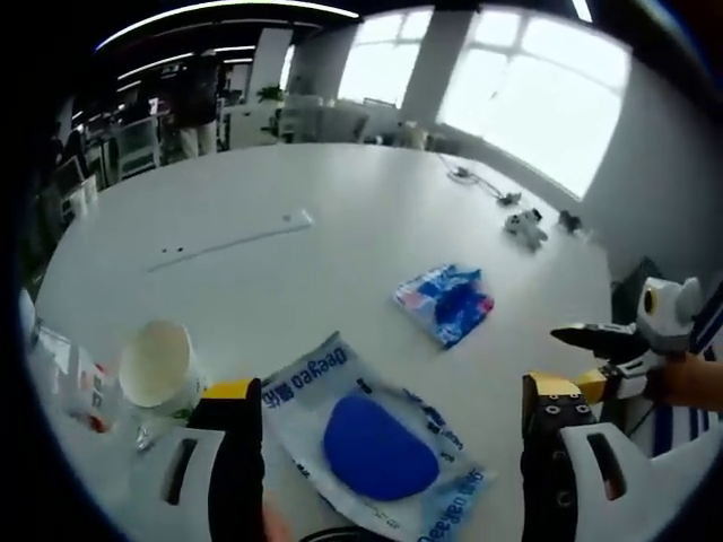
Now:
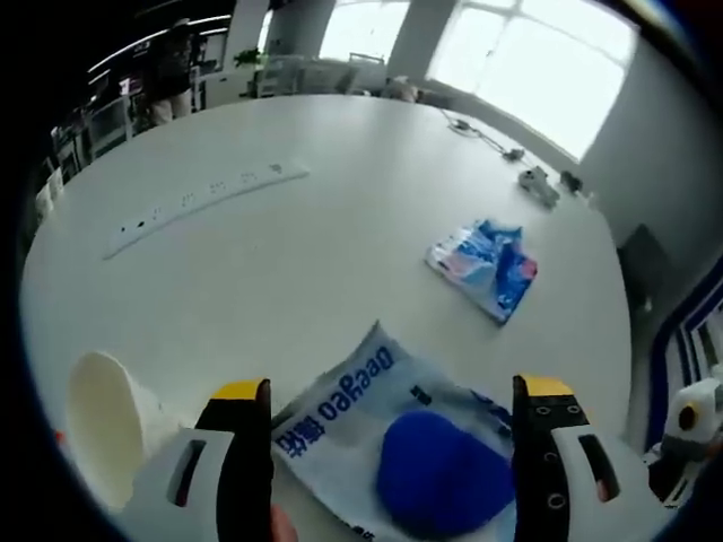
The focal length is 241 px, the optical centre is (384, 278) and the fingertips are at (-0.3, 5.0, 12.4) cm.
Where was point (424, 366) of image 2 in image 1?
[368, 365]
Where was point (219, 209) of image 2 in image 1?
[233, 252]
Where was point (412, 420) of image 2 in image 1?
[354, 402]
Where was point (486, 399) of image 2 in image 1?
[416, 397]
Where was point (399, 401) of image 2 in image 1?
[347, 386]
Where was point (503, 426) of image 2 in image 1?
[430, 421]
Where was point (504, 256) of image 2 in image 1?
[457, 294]
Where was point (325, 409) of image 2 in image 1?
[295, 380]
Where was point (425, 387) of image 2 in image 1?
[367, 380]
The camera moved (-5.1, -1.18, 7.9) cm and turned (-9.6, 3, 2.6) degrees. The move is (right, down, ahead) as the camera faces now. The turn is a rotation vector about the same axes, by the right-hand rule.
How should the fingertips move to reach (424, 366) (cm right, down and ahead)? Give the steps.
In image 1: (368, 365)
Lens distortion: small
Corrected for the turn = (368, 365) rotated by (9.6, -3, -2.6) degrees = (359, 323)
Shift in x = 359 - 424 = -65 px
Pixels from centre = 359 - 384 = -25 px
Depth = (focal length * move right - pixels from centre * move ahead) / shift = (241 * (-5.1) - (-25) * 7.9) / (-65) = (-1229.1 - (-197.5)) / (-65) = -1031.6 / (-65) = 15.9 cm
Right of the camera ~ 2.8 cm
Down from the camera ~ 6.1 cm
Offset = (right, down, depth) - fingertips = (2.8, 6.1, 15.9) - (-0.3, 5.0, 12.4) = (3.1, 1.1, 3.5) cm
Between the fingers? no
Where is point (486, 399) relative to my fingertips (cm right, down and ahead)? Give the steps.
In image 1: (416, 397)
Lens distortion: too large to triangulate
Estimated depth ~ 14.7 cm
Right of the camera ~ 7.4 cm
Down from the camera ~ 8.7 cm
Offset = (right, down, depth) - fingertips = (7.4, 8.7, 14.7) - (-0.3, 5.0, 12.4) = (7.7, 3.7, 2.3) cm
Between the fingers? no
